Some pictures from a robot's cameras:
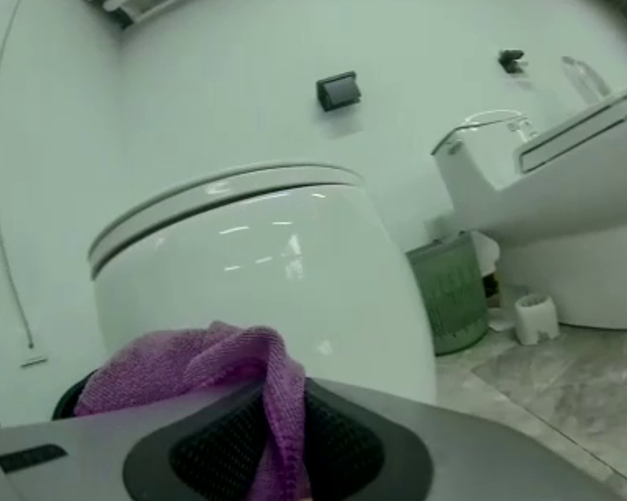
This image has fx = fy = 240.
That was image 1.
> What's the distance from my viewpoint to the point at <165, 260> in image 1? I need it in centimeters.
12.5 centimetres.
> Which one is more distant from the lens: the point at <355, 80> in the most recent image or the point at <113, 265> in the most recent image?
The point at <355, 80> in the most recent image.
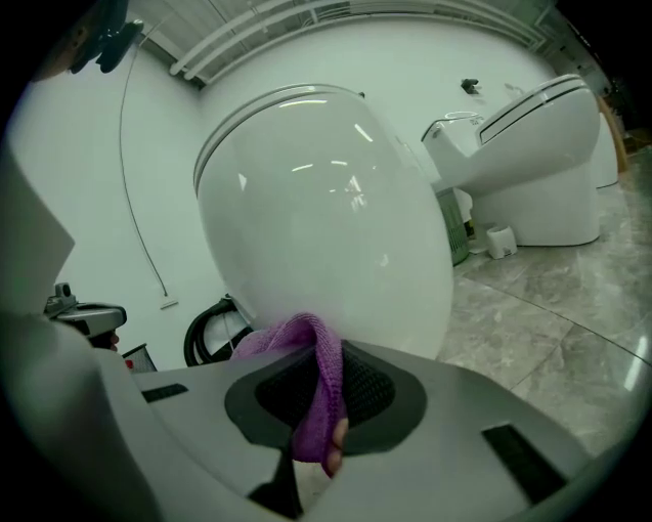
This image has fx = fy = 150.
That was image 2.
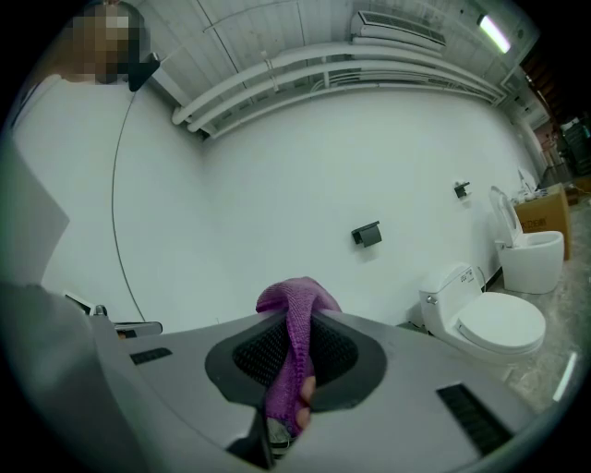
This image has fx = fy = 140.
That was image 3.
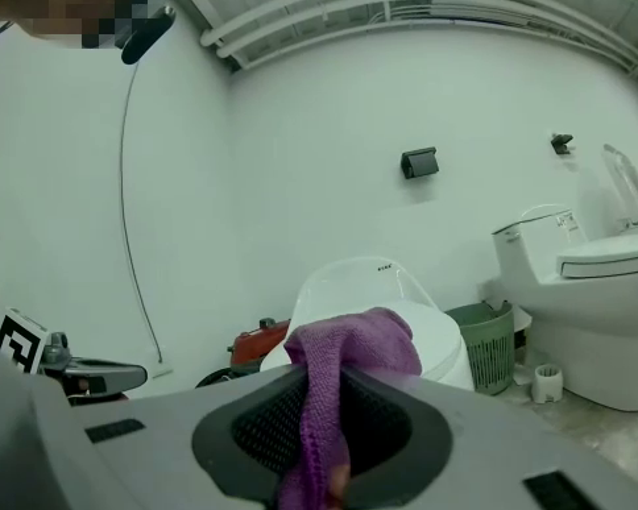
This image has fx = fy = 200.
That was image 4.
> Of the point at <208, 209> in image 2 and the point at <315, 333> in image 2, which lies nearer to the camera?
The point at <315, 333> in image 2.
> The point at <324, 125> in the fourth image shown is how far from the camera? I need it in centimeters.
115.8 centimetres.
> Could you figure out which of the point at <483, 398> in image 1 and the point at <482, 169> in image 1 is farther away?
The point at <482, 169> in image 1.
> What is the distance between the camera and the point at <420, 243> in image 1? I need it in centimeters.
94.2 centimetres.
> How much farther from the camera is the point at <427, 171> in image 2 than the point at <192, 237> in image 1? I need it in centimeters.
64.3 centimetres.
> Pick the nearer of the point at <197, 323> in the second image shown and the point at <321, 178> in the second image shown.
The point at <321, 178> in the second image shown.
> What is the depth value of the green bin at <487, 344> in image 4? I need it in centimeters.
52.1 centimetres.
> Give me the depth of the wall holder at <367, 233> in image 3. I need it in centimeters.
85.4 centimetres.
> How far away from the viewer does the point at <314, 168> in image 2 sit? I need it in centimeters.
10.3 centimetres.
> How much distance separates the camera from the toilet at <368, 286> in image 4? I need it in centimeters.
65.0 centimetres.
